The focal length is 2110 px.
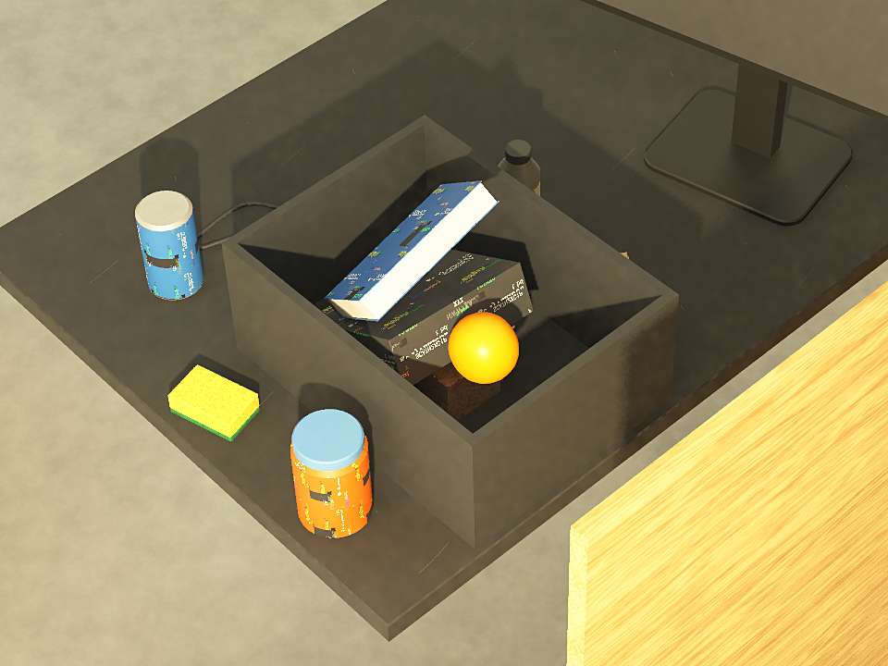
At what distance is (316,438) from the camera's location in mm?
2167

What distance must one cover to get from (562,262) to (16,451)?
141.7 centimetres

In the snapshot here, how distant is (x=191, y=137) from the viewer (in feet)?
8.777

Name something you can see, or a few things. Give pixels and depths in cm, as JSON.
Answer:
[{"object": "jar", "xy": [331, 474], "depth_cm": 215.7}, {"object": "monitor", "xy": [752, 124], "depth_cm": 258.5}]

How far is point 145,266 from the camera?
2461 mm

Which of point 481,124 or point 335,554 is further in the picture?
point 481,124

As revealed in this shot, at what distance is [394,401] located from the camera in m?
2.182

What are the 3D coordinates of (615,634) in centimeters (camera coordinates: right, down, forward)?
(14.9, 26.2, 183.7)

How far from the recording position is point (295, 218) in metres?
2.352

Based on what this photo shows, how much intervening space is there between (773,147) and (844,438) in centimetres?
71.7

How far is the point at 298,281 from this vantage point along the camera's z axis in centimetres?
242.1

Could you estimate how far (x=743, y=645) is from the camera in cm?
207.3

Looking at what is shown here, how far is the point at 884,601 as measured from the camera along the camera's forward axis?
7.566 ft

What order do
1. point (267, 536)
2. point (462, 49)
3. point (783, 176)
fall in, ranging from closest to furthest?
point (783, 176) → point (462, 49) → point (267, 536)

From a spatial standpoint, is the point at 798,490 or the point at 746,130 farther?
the point at 746,130

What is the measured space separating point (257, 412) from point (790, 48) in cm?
74.8

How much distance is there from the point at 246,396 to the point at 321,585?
3.214ft

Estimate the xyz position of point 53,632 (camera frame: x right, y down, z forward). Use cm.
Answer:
(-59.6, 45.7, 322.0)
